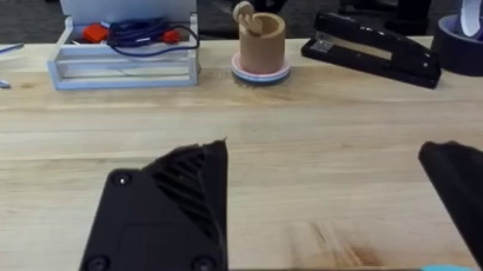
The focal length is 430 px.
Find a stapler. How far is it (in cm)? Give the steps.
Position in the image: (410, 66)
Edges: (315, 34), (439, 67)
Size in the image = sqrt((439 - 315)**2 + (67 - 34)**2) = 128 px
Actual size ~ 16.6 cm
Distance = focal length * actual size / size in the image = 430 * 16.6 / 128 = 55.8 cm
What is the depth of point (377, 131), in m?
0.476
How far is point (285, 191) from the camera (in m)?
0.405
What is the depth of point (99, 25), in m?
0.596
